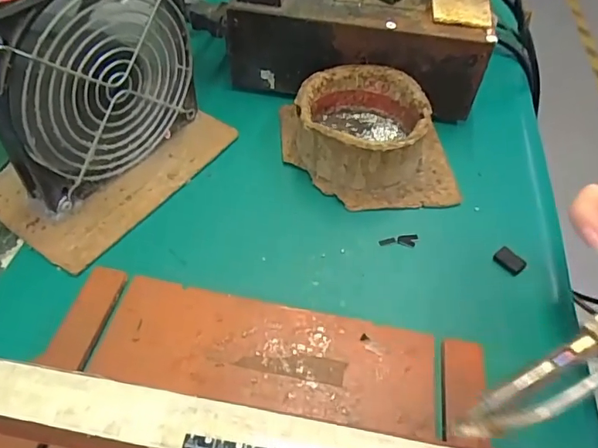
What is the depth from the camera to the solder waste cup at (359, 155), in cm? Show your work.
Opposite edges: (281, 148), (442, 148)
Actual size parallel to the image plane: about 10.6 cm
Apparent size = 442 - 281 = 161 px
Focal length: about 490 px
Depth = focal length * actual size / apparent size = 490 * 10.6 / 161 = 32.3 cm
